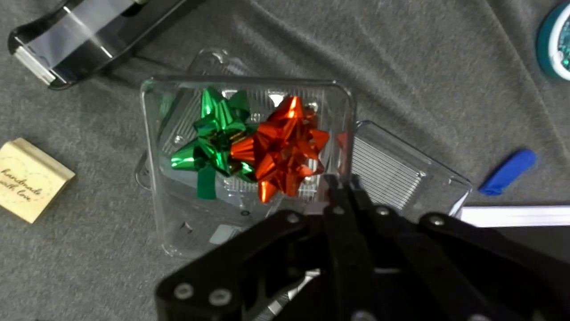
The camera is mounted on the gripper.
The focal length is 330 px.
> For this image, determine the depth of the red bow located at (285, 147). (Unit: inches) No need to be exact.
7 inches or so.
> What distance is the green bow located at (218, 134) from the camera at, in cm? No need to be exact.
18 centimeters or so.
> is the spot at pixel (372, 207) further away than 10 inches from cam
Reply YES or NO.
NO.
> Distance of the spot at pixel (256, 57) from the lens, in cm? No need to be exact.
Approximately 29 centimeters.
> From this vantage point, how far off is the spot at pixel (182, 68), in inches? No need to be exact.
It's about 11 inches away.
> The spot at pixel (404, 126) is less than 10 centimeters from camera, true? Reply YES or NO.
NO.
